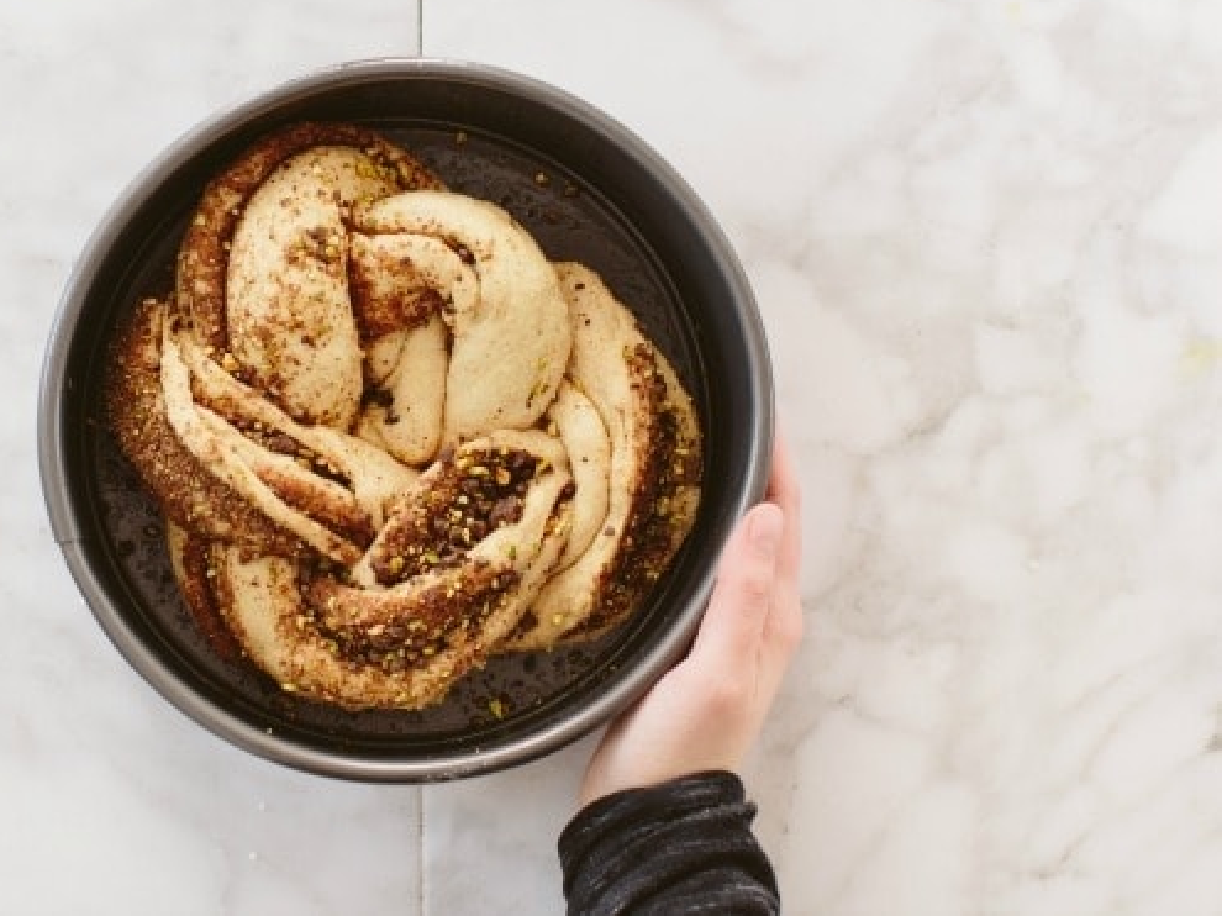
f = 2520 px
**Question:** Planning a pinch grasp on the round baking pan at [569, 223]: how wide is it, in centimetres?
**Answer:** ~24.7 centimetres

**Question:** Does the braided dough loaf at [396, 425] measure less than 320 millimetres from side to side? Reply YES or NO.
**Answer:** YES

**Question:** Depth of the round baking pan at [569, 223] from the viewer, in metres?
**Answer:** ~0.870 metres

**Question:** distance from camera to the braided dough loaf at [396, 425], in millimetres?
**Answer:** ~849 millimetres

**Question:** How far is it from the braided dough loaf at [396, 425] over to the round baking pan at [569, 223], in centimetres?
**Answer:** ~9.3 centimetres

